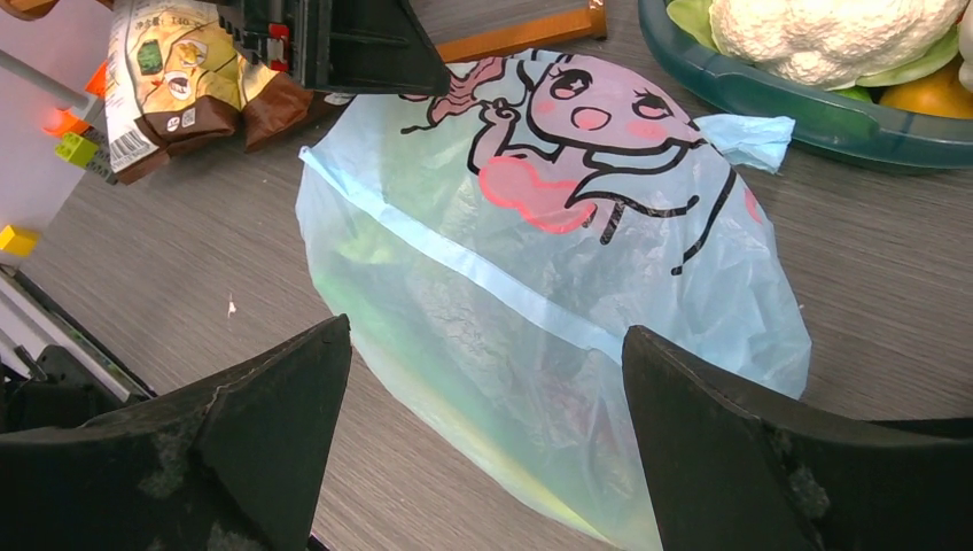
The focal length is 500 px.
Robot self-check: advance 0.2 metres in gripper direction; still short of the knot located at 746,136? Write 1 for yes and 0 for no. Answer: 0
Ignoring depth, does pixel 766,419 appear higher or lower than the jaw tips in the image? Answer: lower
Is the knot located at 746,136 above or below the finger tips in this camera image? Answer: above
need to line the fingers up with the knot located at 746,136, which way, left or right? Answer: right
